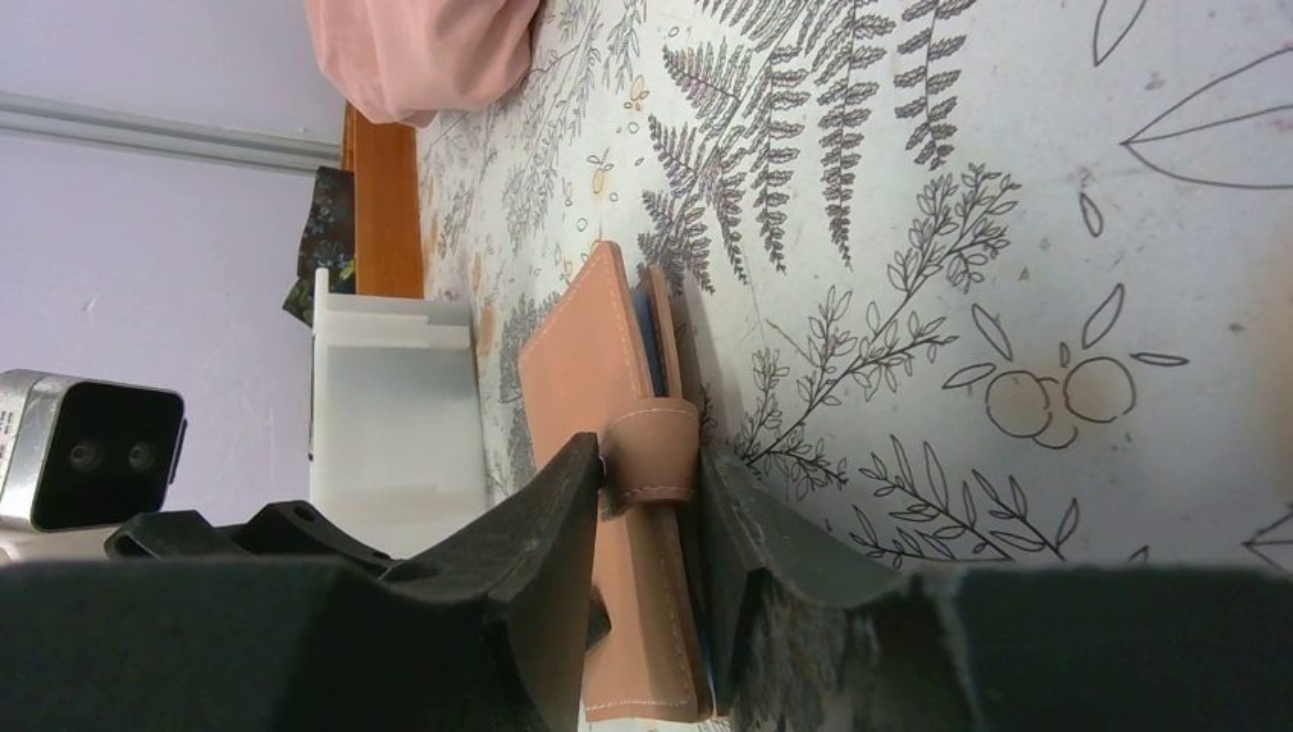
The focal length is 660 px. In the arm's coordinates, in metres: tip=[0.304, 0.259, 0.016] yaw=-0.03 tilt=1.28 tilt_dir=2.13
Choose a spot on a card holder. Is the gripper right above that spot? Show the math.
Card holder: at (590, 389)
Where the gripper would land: (706, 451)
Gap right in the picture ~ -0.019 m
Gap up in the picture ~ 0.015 m
Picture right, in the arm's axes = (cos(yaw), sin(yaw)) = (cos(-0.03), sin(-0.03)) = (1.000, -0.030)
Picture up, in the arm's axes = (-sin(yaw), cos(yaw)) = (0.030, 1.000)
Move = gap right * picture right + gap up * picture up = -0.019 * (1.000, -0.030) + 0.015 * (0.030, 1.000) = (-0.019, 0.016) m
Target = tip + move = (0.304, 0.259) + (-0.019, 0.016) = (0.285, 0.275) m
Distance to move = sqrt((-0.019)**2 + 0.016**2) = 0.025 m
Lined up (within 0.02 m)? 0.025 >= 0.02, so no
